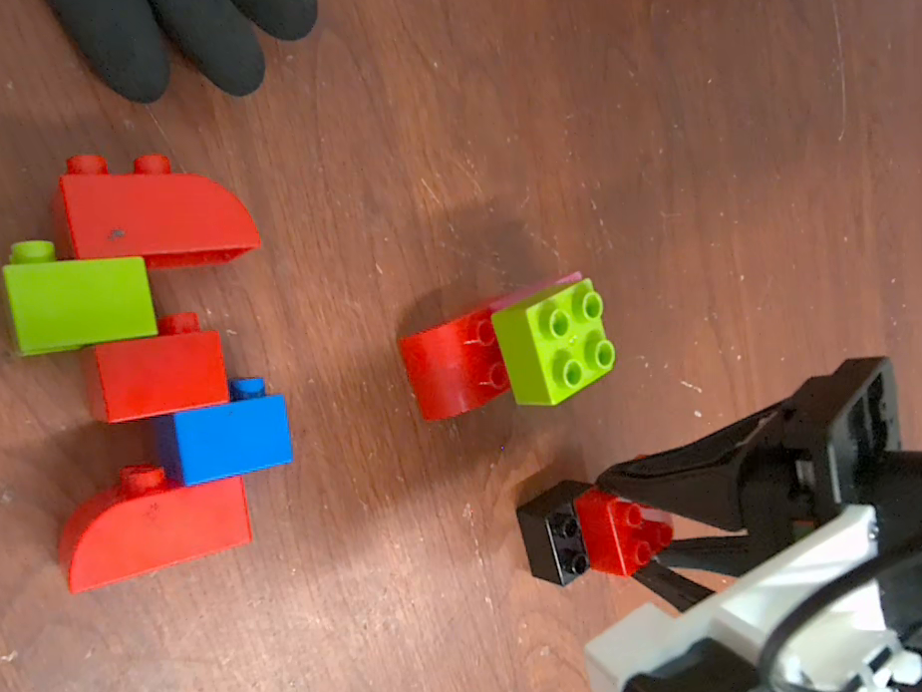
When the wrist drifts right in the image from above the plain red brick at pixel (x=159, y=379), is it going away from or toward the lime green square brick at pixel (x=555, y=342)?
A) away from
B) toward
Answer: B) toward
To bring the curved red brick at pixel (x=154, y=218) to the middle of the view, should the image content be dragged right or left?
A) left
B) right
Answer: B) right
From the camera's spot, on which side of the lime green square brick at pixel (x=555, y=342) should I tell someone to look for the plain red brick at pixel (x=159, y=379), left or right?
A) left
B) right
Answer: A) left
